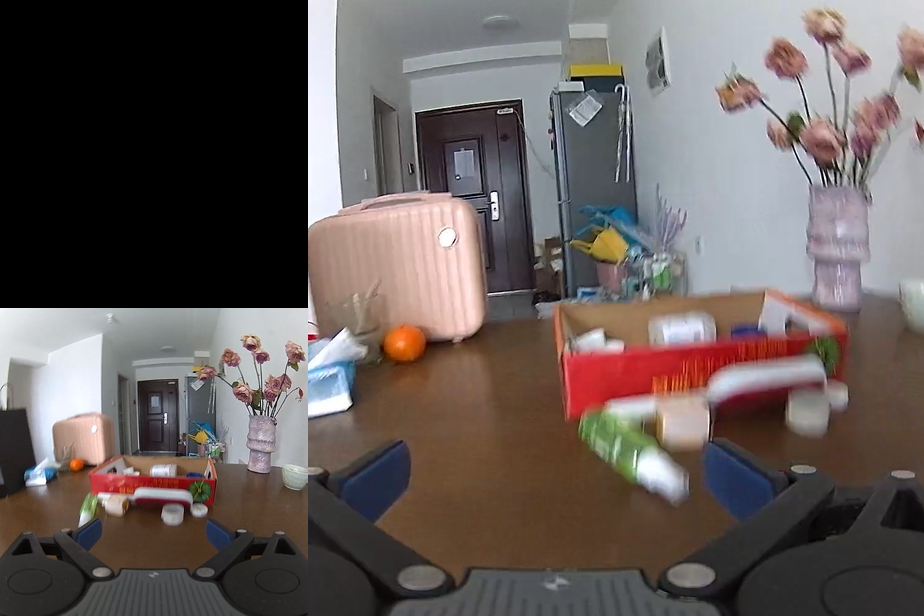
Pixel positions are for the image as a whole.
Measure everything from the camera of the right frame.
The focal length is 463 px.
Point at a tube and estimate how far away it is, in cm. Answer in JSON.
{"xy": [633, 451], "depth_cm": 34.4}
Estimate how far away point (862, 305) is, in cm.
77.0
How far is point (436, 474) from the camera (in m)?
0.37
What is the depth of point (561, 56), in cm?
410.4
